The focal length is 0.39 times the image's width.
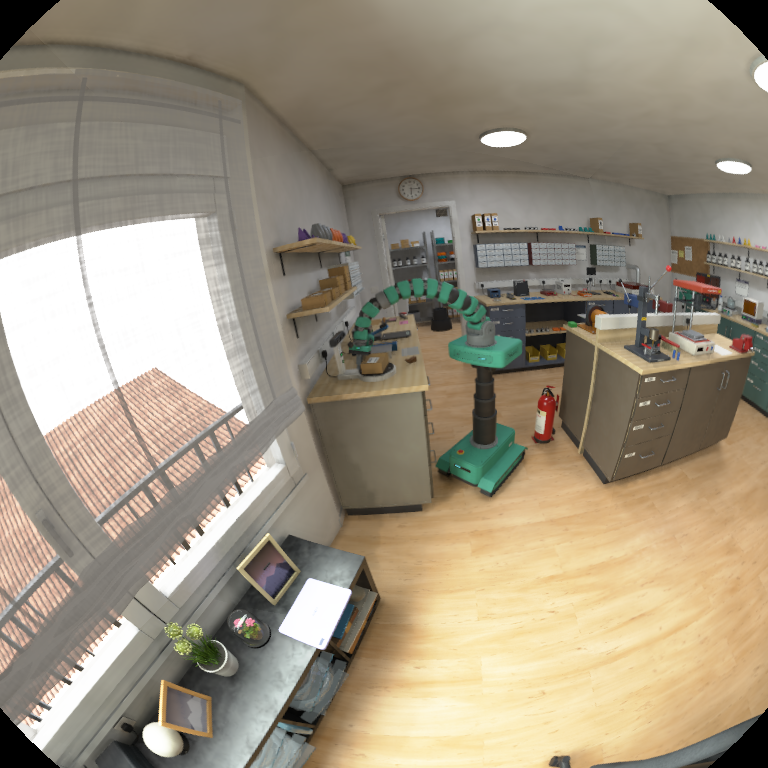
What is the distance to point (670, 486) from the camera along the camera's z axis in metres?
1.34

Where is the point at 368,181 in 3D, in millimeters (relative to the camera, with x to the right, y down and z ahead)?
(-185, -2419, 3058)

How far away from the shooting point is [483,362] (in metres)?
1.58

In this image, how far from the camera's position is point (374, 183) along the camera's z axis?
306.7 cm

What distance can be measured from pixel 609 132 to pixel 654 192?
2841 millimetres

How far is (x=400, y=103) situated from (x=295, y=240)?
3.587 ft

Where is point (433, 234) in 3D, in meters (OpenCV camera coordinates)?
(0.942, -2.844, 5.232)

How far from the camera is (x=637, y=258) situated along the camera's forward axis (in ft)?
10.15

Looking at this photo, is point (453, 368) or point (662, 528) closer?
point (662, 528)

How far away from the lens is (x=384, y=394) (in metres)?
1.44

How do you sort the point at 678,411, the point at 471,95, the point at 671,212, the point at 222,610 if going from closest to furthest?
the point at 222,610 → the point at 471,95 → the point at 678,411 → the point at 671,212

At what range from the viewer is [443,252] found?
5404 mm

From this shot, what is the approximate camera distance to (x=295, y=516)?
133.5 cm

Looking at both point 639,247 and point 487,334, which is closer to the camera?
point 487,334

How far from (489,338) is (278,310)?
3.602 feet

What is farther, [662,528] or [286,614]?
[662,528]

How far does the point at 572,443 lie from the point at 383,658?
6.603 ft

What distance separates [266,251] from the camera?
3.790 ft

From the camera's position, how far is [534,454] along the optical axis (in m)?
2.06

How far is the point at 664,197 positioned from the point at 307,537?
6153 mm

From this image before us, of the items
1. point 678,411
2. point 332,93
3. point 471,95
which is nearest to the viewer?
point 332,93

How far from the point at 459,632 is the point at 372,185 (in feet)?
13.40

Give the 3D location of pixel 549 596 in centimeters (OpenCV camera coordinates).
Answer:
(80.3, 103.1, 106.0)
